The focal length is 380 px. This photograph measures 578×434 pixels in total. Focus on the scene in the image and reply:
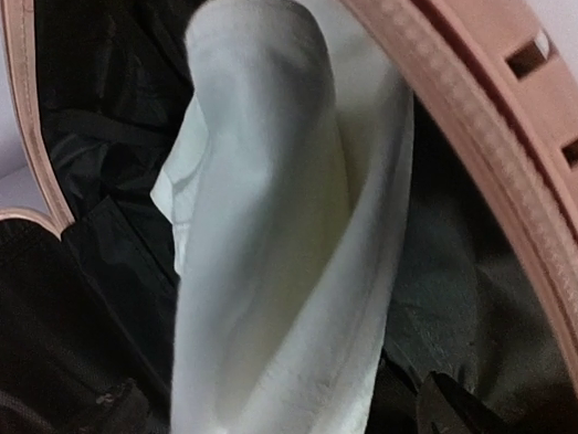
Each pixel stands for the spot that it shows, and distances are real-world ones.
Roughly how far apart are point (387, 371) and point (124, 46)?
10.84 inches

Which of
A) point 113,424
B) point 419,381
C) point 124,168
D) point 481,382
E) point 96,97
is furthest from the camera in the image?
point 124,168

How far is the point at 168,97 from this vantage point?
0.23 meters

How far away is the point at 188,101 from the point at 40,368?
33.6cm

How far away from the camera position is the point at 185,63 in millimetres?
200

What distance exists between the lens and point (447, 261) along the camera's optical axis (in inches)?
6.44

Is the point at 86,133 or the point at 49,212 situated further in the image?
the point at 49,212

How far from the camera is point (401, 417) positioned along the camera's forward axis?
244mm

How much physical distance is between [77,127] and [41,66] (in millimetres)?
92

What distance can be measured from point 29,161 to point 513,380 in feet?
1.38

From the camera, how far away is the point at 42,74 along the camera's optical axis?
22.2 cm

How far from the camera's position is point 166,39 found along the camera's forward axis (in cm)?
18.9

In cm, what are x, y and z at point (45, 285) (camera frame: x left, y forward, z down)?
(27.3, 36.2, 7.8)

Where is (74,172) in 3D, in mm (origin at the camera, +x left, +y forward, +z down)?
(222, 349, -45)

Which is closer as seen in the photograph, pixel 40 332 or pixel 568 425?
pixel 568 425

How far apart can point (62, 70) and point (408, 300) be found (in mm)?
280

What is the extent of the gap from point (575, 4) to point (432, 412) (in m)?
0.14

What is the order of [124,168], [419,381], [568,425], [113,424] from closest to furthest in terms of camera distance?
1. [113,424]
2. [568,425]
3. [419,381]
4. [124,168]

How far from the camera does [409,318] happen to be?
0.20 m

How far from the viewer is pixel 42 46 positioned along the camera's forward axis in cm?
19.8

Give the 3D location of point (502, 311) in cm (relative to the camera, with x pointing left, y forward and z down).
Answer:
(-9.7, 15.0, 4.3)

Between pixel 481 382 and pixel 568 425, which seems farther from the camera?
pixel 481 382

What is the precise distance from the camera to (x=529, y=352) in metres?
0.15
